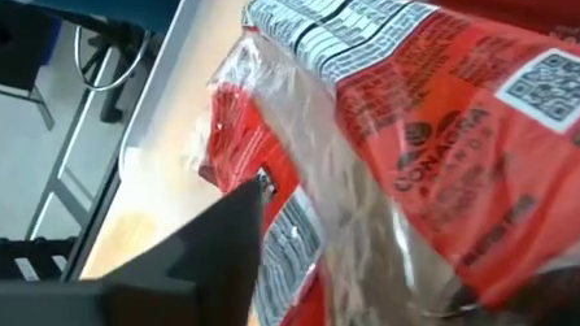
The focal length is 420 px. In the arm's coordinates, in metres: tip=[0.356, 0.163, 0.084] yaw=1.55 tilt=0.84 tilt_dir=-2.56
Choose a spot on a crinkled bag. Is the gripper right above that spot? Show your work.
Crinkled bag: at (458, 138)
Spot straight below the gripper: (332, 198)
Offset right in the picture ~ 0.035 m
Offset up in the picture ~ 0.009 m
Picture right, in the arm's axes = (cos(yaw), sin(yaw)) = (cos(1.55), sin(1.55)) = (0.021, 1.000)
Picture up, in the arm's axes = (-sin(yaw), cos(yaw)) = (-1.000, 0.021)
Move = offset right * picture right + offset up * picture up = 0.035 * (0.021, 1.000) + 0.009 * (-1.000, 0.021) = (-0.008, 0.035) m
Goal = tip + move = (0.356, 0.163) + (-0.008, 0.035) = (0.348, 0.198) m
Distance to move = sqrt((-0.008)**2 + 0.035**2) = 0.036 m
Lined up (within 0.02 m)? 0.036 >= 0.02, so no
